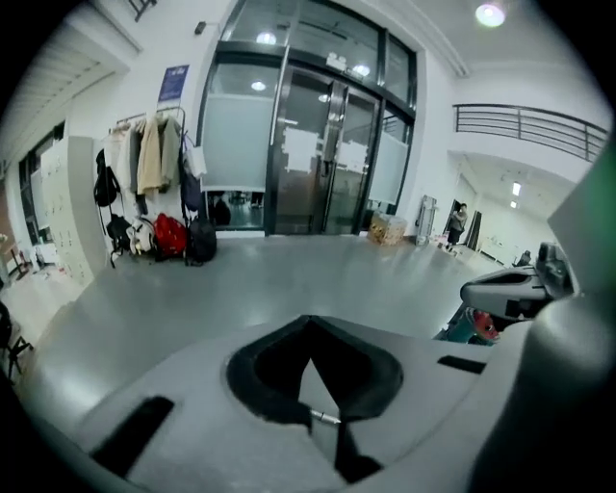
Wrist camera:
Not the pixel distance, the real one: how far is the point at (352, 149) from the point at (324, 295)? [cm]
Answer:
As the crow flies, the point at (352, 149) to the point at (324, 295) is 213.9 cm.
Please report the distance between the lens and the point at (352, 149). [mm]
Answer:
The range from the camera to the point at (352, 149) is 1987 mm.
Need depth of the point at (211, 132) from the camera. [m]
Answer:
The depth of the point at (211, 132) is 1.332 m.
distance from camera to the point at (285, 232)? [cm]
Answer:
From the viewpoint of this photo, the point at (285, 232) is 222.6 cm away.
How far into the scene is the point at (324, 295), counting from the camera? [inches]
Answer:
The camera sees the point at (324, 295) at a depth of 46.8 in.
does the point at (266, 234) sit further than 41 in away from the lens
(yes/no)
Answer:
yes
